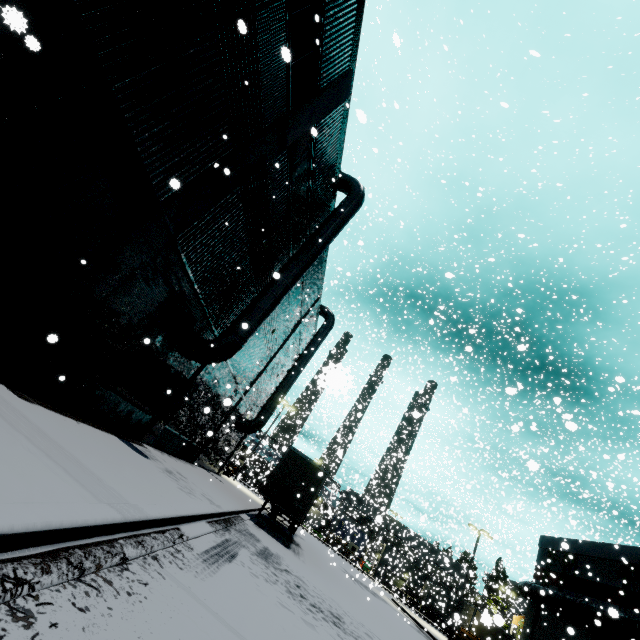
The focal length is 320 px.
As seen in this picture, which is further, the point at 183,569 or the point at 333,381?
the point at 183,569

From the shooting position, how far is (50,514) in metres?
3.08

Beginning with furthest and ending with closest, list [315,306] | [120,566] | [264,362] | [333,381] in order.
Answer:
[315,306], [264,362], [120,566], [333,381]

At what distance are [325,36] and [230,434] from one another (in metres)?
23.7

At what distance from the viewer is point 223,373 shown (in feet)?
56.2

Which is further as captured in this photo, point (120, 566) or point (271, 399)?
point (271, 399)

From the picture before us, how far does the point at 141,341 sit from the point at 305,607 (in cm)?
856

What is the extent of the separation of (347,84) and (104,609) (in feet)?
51.9

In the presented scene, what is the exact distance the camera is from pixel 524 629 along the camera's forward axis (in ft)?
80.1

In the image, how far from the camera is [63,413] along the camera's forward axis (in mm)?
8000

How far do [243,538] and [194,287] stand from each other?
27.8ft

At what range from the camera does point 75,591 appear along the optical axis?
2904 mm

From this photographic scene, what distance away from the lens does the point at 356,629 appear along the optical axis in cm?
947

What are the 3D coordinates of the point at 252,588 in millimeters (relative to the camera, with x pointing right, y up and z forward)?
(-1360, -5408, 6445)

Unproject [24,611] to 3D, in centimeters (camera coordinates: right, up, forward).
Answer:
(-218, -215, 236)

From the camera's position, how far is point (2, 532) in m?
2.48

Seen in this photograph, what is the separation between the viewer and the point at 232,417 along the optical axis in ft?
48.5

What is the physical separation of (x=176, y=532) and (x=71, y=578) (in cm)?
360

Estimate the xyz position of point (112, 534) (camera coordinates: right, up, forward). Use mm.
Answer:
(-2728, -2820, 4207)

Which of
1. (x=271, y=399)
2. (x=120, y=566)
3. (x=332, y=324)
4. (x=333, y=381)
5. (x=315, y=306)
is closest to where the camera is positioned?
(x=333, y=381)

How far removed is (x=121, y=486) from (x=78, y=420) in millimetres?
3993

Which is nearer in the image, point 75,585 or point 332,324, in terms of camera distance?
point 75,585

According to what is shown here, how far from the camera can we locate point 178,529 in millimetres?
6406
